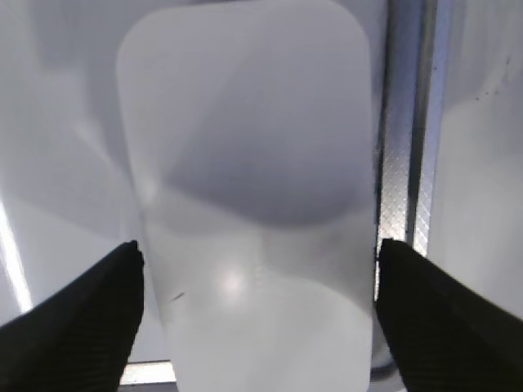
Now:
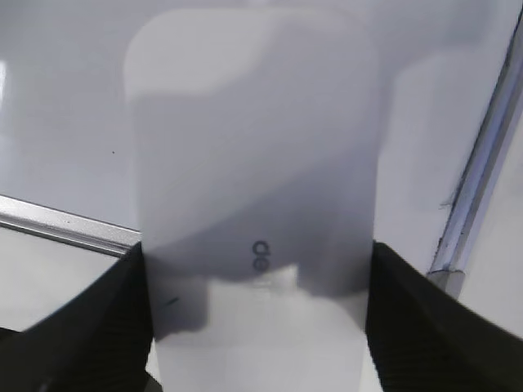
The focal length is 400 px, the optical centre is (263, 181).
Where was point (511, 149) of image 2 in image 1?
[457, 64]
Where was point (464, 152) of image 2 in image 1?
[373, 99]
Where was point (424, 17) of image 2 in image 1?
out of view
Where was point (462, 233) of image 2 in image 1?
[406, 227]
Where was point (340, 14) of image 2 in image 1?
out of view
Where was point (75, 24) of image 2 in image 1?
out of view
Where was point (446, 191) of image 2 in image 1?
[362, 171]
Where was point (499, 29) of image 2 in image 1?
out of view
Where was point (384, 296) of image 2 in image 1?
on the gripper
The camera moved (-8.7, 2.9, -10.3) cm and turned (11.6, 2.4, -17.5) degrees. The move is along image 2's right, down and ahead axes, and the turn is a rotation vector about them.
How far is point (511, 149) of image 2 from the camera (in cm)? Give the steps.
Same point in image 1: (457, 64)
Lens distortion: small
Without the rotation = (457, 64) rotated by (-11.6, -2.4, 17.5) degrees = (446, 206)
Parallax in x = 446 - 511 = -65 px
Pixels from centre = 446 - 263 = 183 px
Depth = (focal length · move right - pixels from centre · move ahead) / parallax = (400 · (-8.7) - 183 · (-10.3)) / (-65) = (-3480 - (-1884.9)) / (-65) = -1595.1 / (-65) = 24.5 cm
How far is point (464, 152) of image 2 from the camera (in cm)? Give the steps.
Same point in image 1: (373, 99)
Lens distortion: small
Without the rotation = (373, 99) rotated by (-11.6, -2.4, 17.5) degrees = (361, 214)
Parallax in x = 361 - 464 = -103 px
Pixels from centre = 361 - 263 = 98 px
Depth = (focal length · move right - pixels from centre · move ahead) / parallax = (400 · (-8.7) - 98 · (-10.3)) / (-103) = (-3480 - (-1009.4)) / (-103) = -2470.6 / (-103) = 24.0 cm
